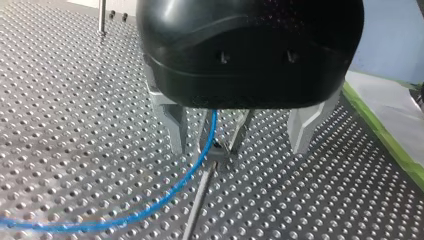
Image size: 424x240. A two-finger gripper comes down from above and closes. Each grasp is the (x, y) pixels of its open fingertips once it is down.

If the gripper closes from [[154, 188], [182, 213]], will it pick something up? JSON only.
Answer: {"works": true}

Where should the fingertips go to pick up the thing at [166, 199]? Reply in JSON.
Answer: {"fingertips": [[159, 192], [176, 211]]}

